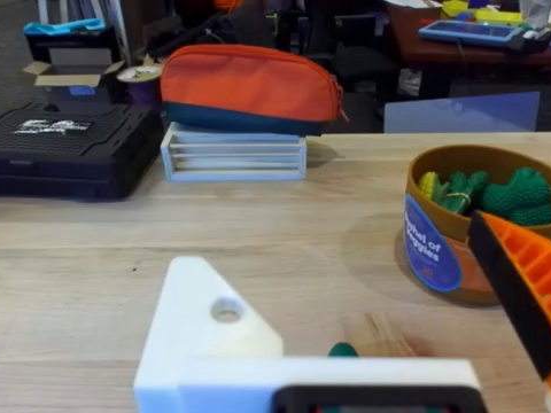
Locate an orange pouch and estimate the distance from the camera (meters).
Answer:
(246, 84), 0.524 meters

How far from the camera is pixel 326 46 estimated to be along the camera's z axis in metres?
2.134

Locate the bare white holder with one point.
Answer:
(208, 327)

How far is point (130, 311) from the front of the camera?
0.375 m

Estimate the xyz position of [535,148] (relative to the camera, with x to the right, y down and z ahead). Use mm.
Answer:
(385, -86, 617)

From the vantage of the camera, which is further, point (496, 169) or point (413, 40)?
point (413, 40)

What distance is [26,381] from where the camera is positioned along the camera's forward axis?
32.0 cm

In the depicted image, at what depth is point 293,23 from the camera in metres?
2.628

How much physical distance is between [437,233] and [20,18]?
6210 mm

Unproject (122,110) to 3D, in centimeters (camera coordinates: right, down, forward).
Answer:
(-21.7, -13.6, 59.5)

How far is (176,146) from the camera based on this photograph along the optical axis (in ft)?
1.768

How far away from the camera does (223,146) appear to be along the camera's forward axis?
53.8cm

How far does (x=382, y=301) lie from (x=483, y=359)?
0.301 ft

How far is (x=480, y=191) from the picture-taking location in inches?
15.49

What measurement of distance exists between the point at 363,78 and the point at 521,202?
2.035 metres

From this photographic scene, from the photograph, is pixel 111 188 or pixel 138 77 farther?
pixel 138 77

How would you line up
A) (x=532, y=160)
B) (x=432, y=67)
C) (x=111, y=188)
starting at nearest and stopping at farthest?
(x=532, y=160)
(x=111, y=188)
(x=432, y=67)

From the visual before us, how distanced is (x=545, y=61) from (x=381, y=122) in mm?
558

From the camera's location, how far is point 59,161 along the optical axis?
478 mm

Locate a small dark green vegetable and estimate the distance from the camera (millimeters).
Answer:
(342,349), 311 millimeters
